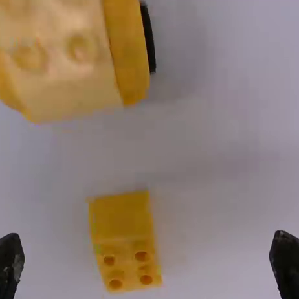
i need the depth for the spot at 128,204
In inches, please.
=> 5.2
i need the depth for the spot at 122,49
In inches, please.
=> 3.1
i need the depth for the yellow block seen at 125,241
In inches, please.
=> 4.7
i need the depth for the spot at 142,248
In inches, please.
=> 4.8
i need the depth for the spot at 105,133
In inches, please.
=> 4.9
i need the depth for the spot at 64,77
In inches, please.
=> 3.0
